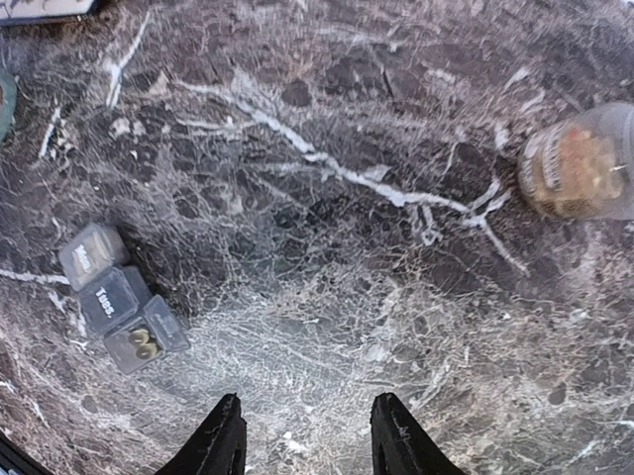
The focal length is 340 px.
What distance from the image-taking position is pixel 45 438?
0.685ft

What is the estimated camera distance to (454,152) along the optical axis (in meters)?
0.164

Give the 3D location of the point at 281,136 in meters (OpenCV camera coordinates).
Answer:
(-0.014, -0.054, 0.173)

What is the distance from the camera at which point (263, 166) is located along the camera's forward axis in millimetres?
174

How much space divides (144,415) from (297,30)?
0.263 m

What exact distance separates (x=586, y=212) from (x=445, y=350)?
4.11 inches

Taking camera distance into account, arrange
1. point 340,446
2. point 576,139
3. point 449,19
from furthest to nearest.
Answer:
point 340,446, point 449,19, point 576,139

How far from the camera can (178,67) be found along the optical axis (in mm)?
176

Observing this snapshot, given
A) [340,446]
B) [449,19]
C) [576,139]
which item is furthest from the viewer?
[340,446]

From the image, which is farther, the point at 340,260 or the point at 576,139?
the point at 340,260

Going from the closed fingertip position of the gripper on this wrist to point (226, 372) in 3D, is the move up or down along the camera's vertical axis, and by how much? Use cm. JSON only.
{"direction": "down", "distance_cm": 2.7}

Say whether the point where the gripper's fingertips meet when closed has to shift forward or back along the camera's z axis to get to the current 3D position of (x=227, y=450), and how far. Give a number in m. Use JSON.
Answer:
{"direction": "back", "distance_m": 0.017}

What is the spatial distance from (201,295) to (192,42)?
0.496 feet

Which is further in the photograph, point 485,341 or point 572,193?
point 485,341

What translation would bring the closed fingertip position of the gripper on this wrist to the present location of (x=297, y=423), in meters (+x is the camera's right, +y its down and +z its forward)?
(-0.006, 0.058, 0.088)

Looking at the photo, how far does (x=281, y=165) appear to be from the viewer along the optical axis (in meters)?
0.174

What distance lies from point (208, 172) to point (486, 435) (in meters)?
0.234

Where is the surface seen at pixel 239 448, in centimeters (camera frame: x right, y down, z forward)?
(-2.1, 6.4, 8.9)

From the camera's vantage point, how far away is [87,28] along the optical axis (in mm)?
180

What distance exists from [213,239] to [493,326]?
16.4 centimetres

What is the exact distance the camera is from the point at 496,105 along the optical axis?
0.160 meters

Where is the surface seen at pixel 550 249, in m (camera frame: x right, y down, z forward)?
(0.140, 0.007, 0.161)

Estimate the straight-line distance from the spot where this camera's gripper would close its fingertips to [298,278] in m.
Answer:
0.088

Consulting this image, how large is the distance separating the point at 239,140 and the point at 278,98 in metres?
0.031

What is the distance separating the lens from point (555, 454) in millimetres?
166

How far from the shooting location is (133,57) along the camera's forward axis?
17.8 centimetres
